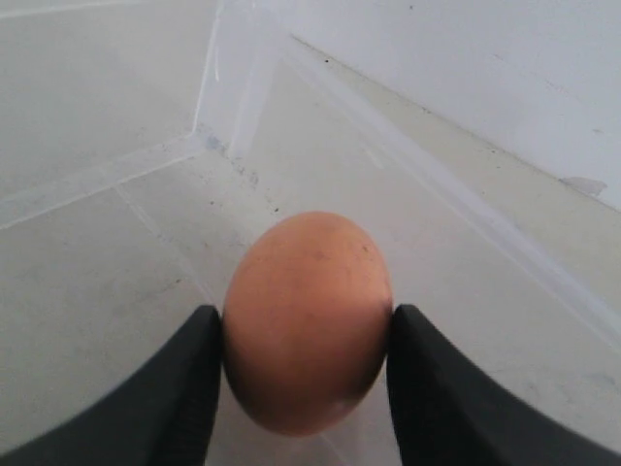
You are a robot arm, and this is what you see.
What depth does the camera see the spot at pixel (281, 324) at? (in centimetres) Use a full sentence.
The camera sees the spot at pixel (281, 324) at a depth of 10.1 cm.
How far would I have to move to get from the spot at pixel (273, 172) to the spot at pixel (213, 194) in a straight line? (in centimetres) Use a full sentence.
The real-world distance between the spot at pixel (273, 172) and the spot at pixel (213, 194) is approximately 3.1 cm.
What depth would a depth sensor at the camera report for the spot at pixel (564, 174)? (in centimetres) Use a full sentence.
In this image, the depth of the spot at pixel (564, 174) is roughly 26.8 cm.
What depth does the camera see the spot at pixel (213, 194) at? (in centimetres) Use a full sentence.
In camera coordinates, the spot at pixel (213, 194) has a depth of 18.5 cm.
